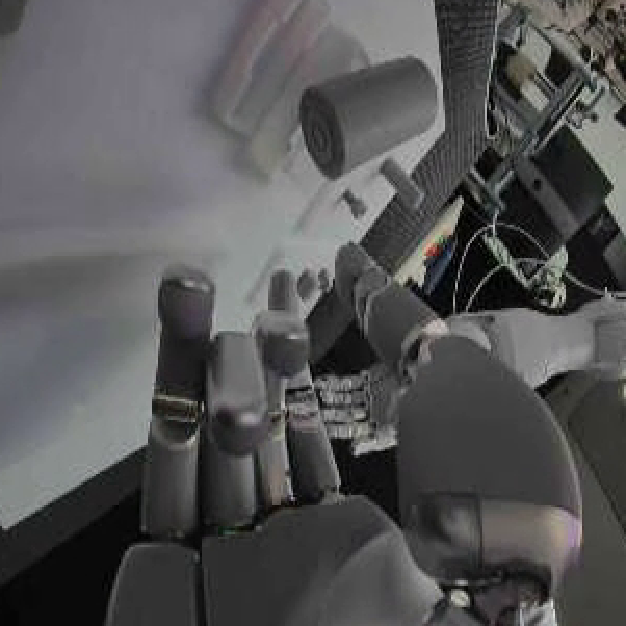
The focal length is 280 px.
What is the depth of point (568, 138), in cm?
75.7
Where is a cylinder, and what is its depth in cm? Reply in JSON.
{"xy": [352, 119], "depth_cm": 9.5}
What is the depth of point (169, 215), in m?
0.110
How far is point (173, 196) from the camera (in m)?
0.105
